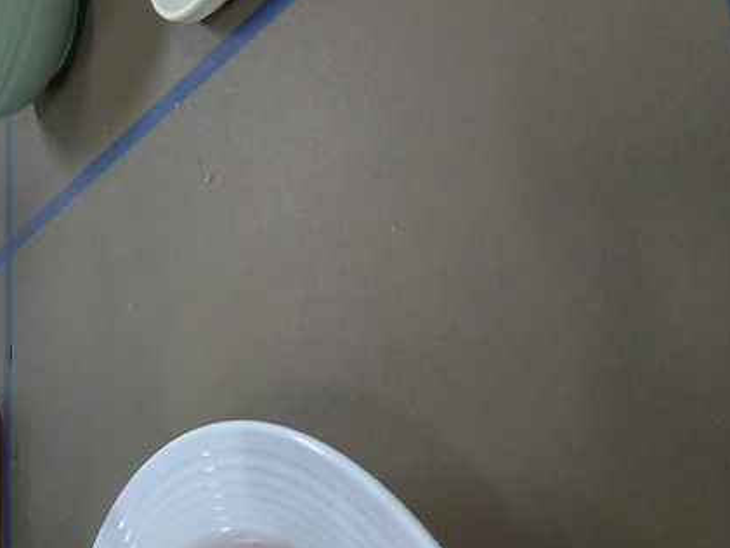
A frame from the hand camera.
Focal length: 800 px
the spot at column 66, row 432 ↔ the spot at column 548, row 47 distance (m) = 0.283
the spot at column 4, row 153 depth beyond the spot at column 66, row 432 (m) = 0.115
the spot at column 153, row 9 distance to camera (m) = 0.360
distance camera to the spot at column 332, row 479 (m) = 0.184
